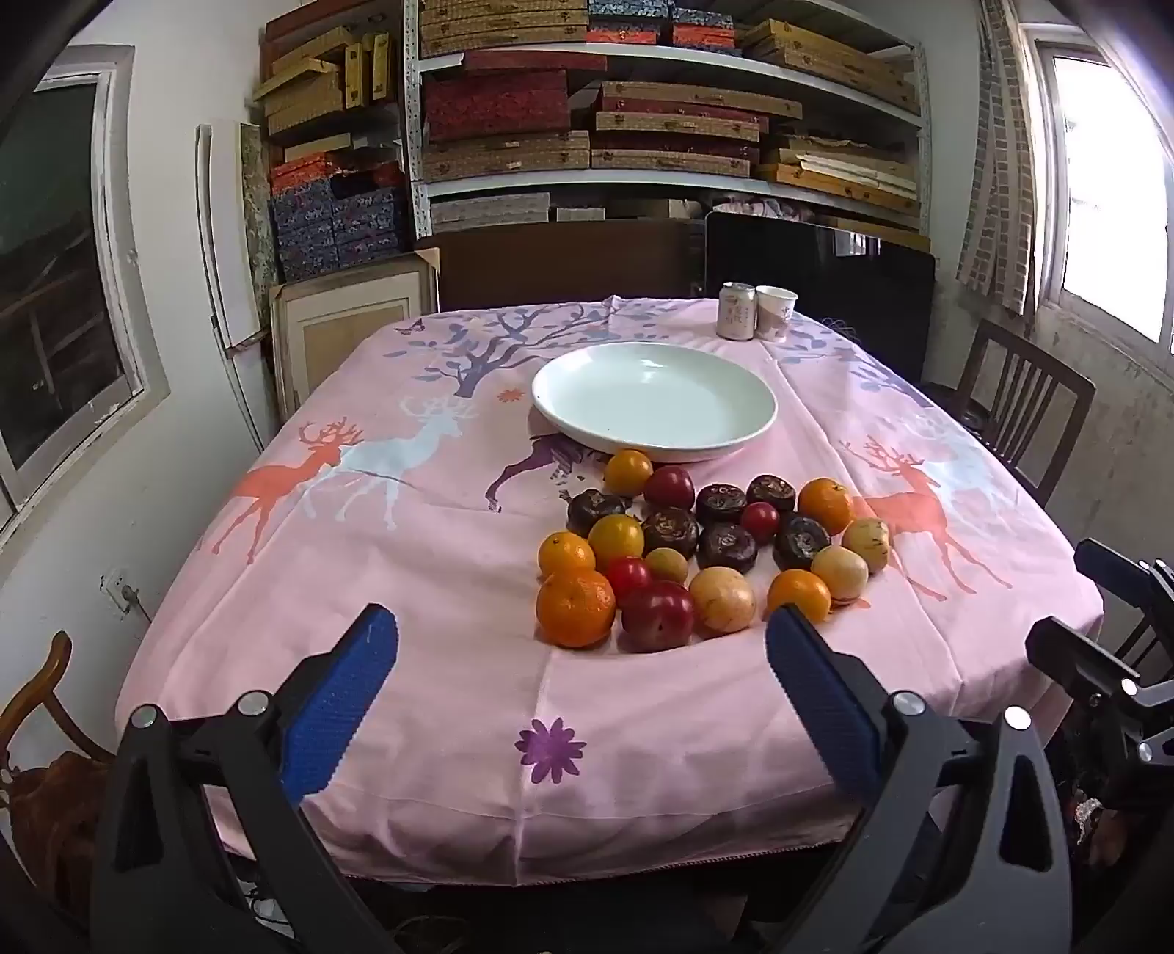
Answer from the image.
Camera directions only: what left/right, up/down and forward/back move takes the white plate at 674,402 to the can at 735,303? (Unit: m)
Answer:
right 0.145 m, then up 0.200 m, then forward 0.168 m
Check this for me: is the orange at 577,601 narrower than 0.03 m? Return a boolean.
Answer:
false
To get the paper cup over to the orange at 577,601, would it have to go right or left in the image?
Answer:
left
Toward the white plate at 674,402 in the image: is the orange at 577,601 moved up or down?
Answer:
up
